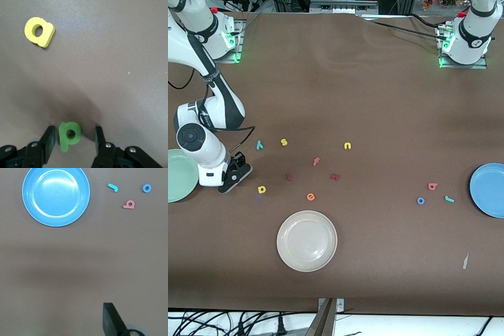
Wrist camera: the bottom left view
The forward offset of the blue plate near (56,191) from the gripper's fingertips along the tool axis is 42 cm.
